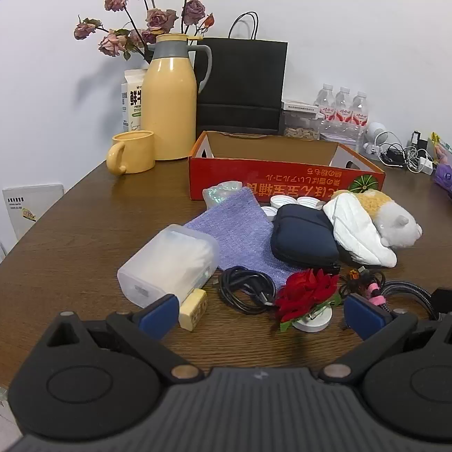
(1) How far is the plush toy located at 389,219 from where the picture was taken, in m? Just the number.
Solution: 0.307
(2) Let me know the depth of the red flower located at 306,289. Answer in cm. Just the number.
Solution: 19.4
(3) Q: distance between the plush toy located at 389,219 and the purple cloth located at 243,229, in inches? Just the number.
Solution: 7.3
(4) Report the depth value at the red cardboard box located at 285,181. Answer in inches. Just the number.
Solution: 15.6
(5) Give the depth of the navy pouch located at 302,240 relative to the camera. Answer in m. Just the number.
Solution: 0.262
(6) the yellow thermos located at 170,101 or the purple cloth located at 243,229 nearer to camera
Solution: purple cloth
